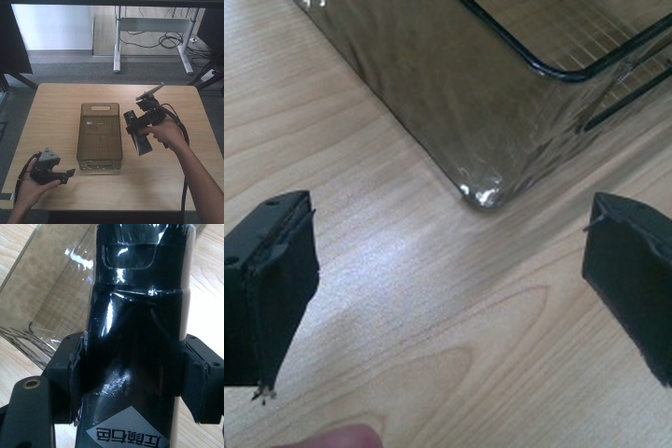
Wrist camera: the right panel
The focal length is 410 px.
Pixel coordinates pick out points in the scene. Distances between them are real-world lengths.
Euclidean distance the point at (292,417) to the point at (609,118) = 15.6 centimeters
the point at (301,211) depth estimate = 9.5 centimeters
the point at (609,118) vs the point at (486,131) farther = The point at (609,118)
